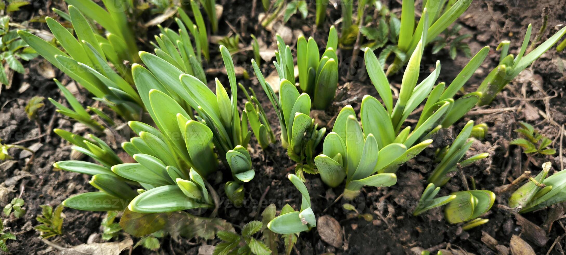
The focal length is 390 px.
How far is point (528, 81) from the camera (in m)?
0.589
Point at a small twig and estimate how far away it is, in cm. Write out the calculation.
Pixel: (490, 111)
Edge pixels: (466, 113), (516, 108)
Apparent size = √((516 - 466)² + (113 - 108)²) = 50 px
Real size ≈ 7.0 cm
Depth = focal length × real size / apparent size = 390 × 7.0 / 50 = 54.6 cm
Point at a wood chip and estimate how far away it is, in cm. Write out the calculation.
Pixel: (531, 231)
Edge pixels: (515, 215), (545, 243)
Apparent size = √((545 - 515)² + (243 - 215)²) = 41 px
Real size ≈ 5.0 cm
Depth = focal length × real size / apparent size = 390 × 5.0 / 41 = 47.6 cm
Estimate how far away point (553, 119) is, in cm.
56.3
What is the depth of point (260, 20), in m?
0.680
